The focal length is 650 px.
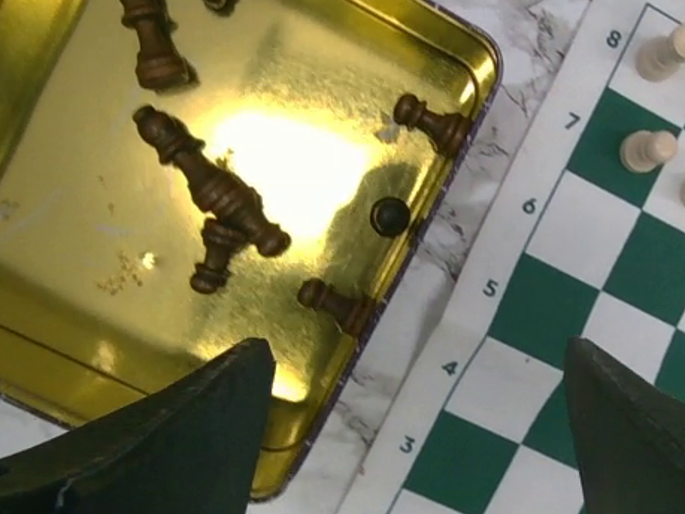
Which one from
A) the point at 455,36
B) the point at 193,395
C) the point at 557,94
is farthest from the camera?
the point at 557,94

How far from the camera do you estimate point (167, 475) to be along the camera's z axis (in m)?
0.097

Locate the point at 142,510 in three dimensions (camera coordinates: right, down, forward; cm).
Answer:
(-2.6, 3.3, 8.9)

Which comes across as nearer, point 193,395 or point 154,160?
point 193,395

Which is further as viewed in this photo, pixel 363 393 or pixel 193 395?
pixel 363 393

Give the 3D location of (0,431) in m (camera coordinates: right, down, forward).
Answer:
(-0.131, 0.068, 0.273)

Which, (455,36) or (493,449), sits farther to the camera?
(493,449)

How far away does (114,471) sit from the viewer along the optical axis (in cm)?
8.3

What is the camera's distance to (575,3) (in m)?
0.246

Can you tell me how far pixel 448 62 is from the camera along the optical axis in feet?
0.806

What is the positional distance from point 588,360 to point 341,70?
0.543 ft

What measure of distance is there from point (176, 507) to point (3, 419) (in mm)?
204

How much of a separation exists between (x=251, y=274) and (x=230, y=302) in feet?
0.044

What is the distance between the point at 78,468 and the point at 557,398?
0.705 ft

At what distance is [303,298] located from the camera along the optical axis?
0.813ft

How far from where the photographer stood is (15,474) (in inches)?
3.16

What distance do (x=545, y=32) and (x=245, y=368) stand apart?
188 mm

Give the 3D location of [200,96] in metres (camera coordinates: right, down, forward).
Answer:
(-0.052, -0.060, 0.255)

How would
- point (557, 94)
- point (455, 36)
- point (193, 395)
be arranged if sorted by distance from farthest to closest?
point (557, 94) > point (455, 36) > point (193, 395)

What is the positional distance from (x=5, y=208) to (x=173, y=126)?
0.235ft

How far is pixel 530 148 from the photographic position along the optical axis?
250 mm

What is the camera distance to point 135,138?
0.840 feet

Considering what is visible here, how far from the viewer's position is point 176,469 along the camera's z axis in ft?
0.327
